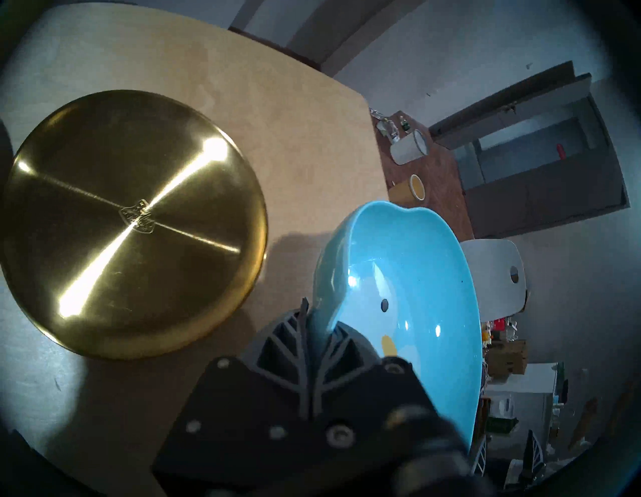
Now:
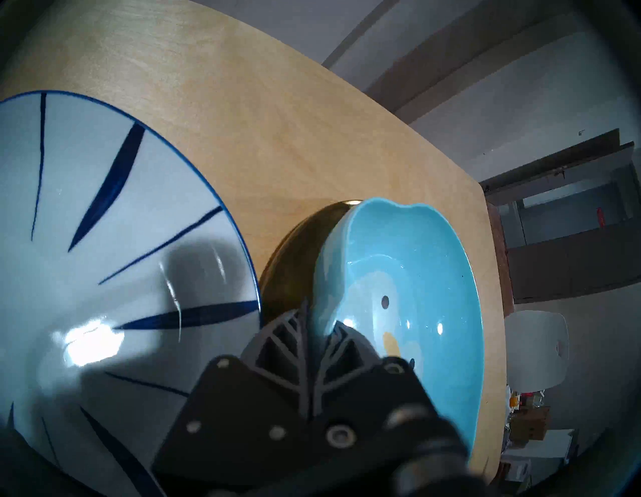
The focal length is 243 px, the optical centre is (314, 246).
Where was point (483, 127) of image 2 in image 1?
[420, 64]
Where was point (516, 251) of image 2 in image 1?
[474, 191]
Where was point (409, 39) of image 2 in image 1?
out of view
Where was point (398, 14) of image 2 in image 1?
out of view
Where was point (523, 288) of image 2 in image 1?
[483, 227]
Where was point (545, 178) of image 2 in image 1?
[496, 116]
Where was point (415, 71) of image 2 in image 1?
[340, 13]
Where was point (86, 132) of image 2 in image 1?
out of view
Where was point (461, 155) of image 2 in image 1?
[404, 97]
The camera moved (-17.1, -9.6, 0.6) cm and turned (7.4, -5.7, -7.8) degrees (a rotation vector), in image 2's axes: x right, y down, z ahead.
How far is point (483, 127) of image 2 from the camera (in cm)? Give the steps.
Same point in image 1: (420, 64)
Lens distortion: too large to triangulate
Depth by eye ~ 166.4 cm
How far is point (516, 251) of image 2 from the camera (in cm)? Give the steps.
Same point in image 1: (474, 191)
Lens distortion: too large to triangulate
Depth by eye ~ 304.5 cm
